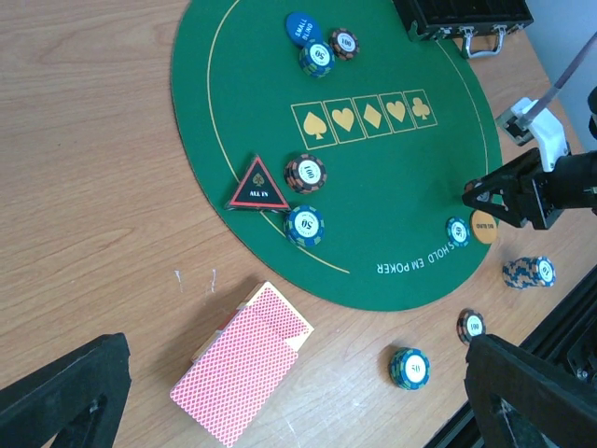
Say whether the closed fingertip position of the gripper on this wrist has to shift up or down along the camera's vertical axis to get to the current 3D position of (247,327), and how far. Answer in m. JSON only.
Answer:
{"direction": "down", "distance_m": 0.049}

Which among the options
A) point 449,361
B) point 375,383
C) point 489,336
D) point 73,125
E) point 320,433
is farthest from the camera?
point 449,361

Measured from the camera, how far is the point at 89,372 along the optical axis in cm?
7.8

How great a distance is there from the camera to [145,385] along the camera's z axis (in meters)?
0.289

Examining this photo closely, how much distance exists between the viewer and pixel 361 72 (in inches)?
18.62

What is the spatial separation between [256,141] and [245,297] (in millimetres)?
161

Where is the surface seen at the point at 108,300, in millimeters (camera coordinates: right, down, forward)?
(-150, 60, 292)

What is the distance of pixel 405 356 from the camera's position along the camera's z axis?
1.245 ft

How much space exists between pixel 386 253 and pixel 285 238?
0.418 feet

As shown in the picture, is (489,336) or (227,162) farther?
(227,162)

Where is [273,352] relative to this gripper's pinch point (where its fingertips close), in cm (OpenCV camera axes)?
(-1.9, 7.3, 21.3)

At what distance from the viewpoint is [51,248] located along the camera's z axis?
28.3 centimetres

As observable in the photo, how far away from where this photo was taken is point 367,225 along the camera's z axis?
1.373 ft

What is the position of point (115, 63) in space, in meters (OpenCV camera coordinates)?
(-0.169, -0.152, 0.340)

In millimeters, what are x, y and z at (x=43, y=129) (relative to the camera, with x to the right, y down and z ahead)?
(-210, -80, 301)

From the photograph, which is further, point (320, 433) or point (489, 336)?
point (320, 433)

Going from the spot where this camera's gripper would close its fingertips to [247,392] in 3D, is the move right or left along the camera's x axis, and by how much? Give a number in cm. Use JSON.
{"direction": "left", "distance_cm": 3.9}

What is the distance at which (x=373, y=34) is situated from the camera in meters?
0.500

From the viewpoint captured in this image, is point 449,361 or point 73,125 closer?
point 73,125

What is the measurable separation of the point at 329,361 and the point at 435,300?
6.33 inches

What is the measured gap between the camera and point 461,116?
0.542 metres

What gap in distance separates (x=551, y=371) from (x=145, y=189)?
32.0cm

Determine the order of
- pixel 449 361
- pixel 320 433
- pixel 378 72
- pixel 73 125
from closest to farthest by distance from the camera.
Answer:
pixel 73 125 < pixel 320 433 < pixel 449 361 < pixel 378 72

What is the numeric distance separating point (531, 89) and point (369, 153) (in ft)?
1.388

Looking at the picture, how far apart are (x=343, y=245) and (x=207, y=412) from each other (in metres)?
0.209

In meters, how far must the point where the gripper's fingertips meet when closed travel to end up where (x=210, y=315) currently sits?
0.245

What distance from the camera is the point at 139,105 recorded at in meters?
0.340
